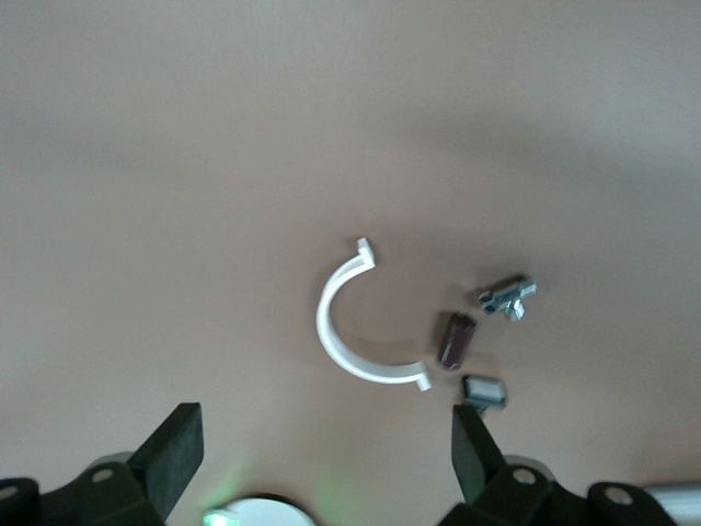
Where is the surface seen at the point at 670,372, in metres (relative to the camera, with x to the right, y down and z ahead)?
(0.376, 0.124, 0.499)

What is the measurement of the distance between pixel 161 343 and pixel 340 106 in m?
0.362

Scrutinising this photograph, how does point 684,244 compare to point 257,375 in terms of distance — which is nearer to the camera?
point 684,244

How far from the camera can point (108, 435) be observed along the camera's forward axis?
0.611 metres

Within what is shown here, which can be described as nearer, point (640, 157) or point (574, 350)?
point (640, 157)

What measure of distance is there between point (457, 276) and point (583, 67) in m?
0.227

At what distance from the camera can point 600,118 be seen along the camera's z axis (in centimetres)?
38.6

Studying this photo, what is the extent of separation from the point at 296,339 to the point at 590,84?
0.401m

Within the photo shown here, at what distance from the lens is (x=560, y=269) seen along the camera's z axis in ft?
1.484

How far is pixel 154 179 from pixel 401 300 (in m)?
0.294

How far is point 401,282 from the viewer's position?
47.2 centimetres

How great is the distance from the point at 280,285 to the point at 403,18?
293mm

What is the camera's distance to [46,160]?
0.438m

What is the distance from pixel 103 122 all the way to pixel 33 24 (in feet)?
0.307

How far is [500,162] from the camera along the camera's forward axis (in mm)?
409

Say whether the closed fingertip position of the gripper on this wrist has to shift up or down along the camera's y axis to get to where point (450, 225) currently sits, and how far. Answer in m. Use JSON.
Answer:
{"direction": "up", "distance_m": 0.106}

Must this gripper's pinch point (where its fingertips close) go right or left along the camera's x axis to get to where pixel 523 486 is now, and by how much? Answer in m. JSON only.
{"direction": "right", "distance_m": 0.051}

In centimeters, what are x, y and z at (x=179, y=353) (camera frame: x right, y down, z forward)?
(-22.2, 10.9, 53.6)

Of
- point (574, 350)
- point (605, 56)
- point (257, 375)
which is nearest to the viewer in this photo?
point (605, 56)

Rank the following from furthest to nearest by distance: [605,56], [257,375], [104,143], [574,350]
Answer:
[257,375] → [574,350] → [104,143] → [605,56]

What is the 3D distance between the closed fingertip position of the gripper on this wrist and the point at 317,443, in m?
0.464

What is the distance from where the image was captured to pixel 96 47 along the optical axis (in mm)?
388

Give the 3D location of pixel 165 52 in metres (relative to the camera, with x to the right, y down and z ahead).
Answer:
(-0.173, -0.198, 0.386)

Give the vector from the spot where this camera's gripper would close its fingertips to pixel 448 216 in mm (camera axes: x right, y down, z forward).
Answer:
(107, -115, 271)

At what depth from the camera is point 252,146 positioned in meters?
0.419

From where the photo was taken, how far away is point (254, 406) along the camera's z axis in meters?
0.566
